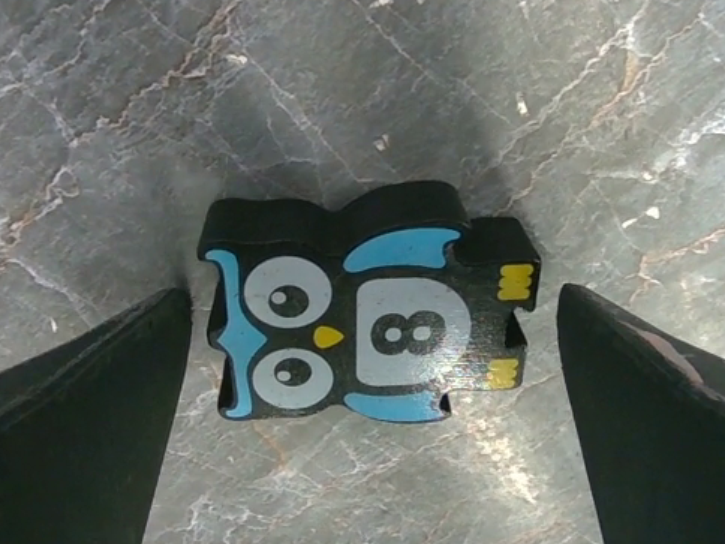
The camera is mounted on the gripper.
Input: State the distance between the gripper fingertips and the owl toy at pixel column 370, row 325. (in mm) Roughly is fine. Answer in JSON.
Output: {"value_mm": 14}
